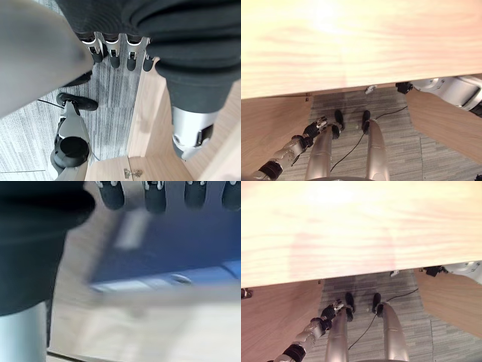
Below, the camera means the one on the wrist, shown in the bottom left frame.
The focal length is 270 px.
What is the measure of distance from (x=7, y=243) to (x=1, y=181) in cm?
2.2

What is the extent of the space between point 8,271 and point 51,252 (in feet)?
0.057

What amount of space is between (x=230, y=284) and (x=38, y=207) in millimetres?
299

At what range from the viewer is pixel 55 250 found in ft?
0.371

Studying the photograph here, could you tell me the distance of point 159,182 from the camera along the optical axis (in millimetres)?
177

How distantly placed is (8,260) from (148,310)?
1.092ft

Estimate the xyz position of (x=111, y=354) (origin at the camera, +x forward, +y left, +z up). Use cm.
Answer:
(43.1, 1.3, -13.3)

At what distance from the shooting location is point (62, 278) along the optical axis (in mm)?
457

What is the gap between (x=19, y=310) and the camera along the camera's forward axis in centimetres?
12.1

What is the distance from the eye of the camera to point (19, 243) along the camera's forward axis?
0.097 metres

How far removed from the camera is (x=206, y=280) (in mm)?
351

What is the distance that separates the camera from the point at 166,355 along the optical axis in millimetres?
353

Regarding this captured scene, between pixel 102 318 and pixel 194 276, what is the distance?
202 mm

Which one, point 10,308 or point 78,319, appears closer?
point 10,308

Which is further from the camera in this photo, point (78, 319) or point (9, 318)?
point (78, 319)

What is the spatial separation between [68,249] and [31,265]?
352mm

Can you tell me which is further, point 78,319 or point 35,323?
point 78,319

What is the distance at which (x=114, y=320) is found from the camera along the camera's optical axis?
18.10 inches

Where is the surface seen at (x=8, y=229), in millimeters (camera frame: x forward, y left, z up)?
(90, 36, 14)

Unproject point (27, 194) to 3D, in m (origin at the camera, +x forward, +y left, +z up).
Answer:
(0.087, 0.030, 0.025)

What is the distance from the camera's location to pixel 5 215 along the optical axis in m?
0.086
